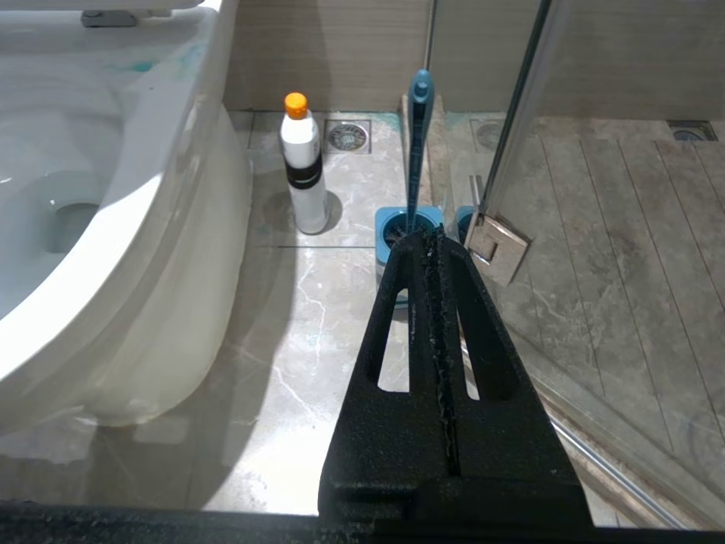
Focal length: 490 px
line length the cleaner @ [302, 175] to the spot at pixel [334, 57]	29.0 cm.
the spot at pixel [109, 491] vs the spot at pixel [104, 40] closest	The spot at pixel [104, 40].
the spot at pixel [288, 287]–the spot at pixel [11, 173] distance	38.7 cm.
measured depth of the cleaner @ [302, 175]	71.6 cm.
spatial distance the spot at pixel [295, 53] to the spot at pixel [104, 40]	39.1 cm.
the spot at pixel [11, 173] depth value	58.7 cm.
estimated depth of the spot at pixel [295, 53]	86.5 cm.
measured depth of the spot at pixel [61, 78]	55.2 cm.
